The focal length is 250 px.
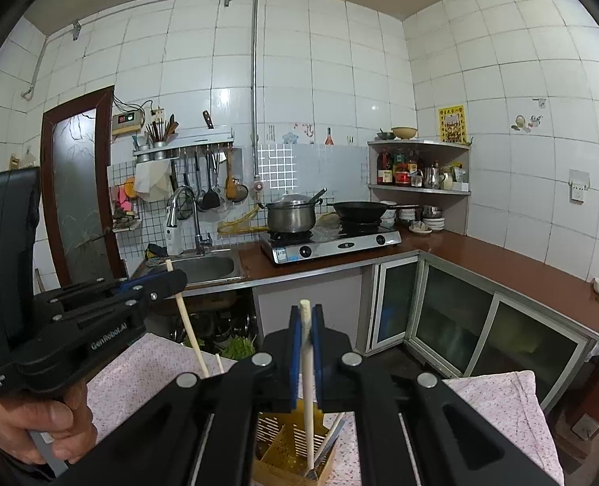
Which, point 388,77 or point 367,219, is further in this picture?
point 388,77

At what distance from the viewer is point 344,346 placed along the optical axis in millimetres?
91

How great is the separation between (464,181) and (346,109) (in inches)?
38.58

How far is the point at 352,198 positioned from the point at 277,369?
1.718 m

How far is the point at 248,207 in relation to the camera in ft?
4.807

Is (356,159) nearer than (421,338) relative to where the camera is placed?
No

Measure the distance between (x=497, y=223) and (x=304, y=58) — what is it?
1712 mm

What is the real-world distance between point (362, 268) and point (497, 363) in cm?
89.5

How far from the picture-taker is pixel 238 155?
4.379 ft

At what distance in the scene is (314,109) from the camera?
146.0cm

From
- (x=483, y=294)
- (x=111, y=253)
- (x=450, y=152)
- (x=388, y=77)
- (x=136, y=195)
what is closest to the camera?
(x=483, y=294)

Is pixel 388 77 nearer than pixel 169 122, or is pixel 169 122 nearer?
pixel 169 122

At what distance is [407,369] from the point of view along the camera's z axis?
4.212 feet

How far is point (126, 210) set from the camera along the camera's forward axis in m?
1.121

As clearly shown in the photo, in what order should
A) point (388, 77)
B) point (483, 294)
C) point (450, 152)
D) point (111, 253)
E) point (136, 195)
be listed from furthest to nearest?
point (388, 77)
point (450, 152)
point (111, 253)
point (136, 195)
point (483, 294)

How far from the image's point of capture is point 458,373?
100.1 cm

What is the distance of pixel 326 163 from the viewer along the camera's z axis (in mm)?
1581

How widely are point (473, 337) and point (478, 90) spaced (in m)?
1.586

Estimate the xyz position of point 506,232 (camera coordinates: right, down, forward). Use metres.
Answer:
(1.328, -0.078, 1.157)

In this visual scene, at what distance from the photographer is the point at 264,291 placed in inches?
41.32

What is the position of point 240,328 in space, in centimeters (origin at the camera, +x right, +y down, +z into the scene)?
(-35.9, 51.7, 138.3)

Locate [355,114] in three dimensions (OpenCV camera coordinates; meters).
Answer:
(0.396, -0.928, 1.562)

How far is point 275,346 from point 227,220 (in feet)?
4.609
